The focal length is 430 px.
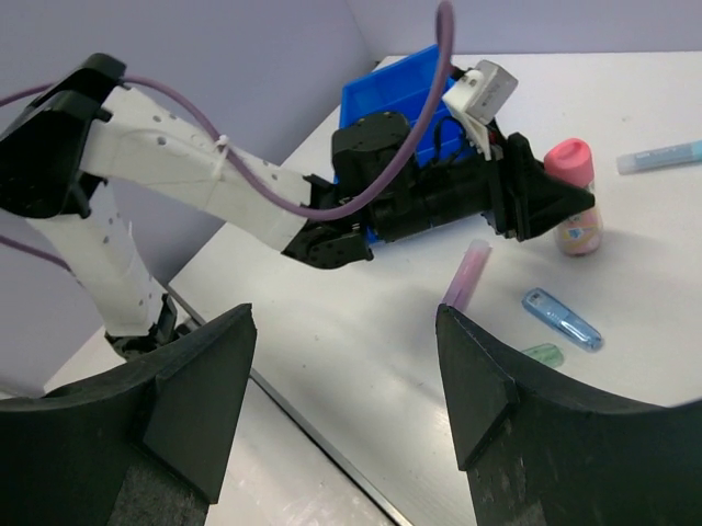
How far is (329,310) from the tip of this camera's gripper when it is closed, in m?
0.443

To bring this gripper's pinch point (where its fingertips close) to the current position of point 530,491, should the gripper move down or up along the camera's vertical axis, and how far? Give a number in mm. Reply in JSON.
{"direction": "down", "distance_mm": 18}

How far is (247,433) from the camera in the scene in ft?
1.688

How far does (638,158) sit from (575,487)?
553 millimetres

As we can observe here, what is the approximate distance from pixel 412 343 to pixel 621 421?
463 mm

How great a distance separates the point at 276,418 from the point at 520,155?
392 millimetres

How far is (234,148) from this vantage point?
1.194 ft

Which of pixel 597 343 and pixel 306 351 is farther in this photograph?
pixel 306 351

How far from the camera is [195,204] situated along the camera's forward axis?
36.3 cm

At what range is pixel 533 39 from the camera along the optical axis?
2.383 feet

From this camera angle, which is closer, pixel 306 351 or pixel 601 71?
pixel 306 351

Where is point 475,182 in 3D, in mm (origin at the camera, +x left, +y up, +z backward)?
(-103, 69, -385)

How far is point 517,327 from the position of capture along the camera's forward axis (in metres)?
0.455

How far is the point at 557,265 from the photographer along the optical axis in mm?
476

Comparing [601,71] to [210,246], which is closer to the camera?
[601,71]

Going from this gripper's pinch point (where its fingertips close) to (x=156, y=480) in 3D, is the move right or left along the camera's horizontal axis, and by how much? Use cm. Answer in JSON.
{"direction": "left", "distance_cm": 3.2}

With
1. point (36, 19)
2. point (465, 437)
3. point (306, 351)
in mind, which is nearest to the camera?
point (465, 437)

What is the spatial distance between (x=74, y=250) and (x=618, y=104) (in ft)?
2.226

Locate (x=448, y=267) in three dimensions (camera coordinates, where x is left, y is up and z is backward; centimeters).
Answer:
(-11.0, -1.0, -54.1)

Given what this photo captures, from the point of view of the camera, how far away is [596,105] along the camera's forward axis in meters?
0.599

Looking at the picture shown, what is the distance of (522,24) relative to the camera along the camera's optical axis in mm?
718

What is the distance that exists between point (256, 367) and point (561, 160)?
44.7 cm

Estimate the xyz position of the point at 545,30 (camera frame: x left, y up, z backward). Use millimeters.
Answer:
(-304, 377, -699)

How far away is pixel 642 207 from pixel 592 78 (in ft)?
0.892

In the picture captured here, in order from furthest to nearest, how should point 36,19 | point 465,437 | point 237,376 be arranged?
1. point 36,19
2. point 237,376
3. point 465,437

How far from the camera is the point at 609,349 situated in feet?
1.314

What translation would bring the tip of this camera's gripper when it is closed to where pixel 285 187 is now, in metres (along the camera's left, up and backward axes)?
(0.060, 0.082, -0.228)
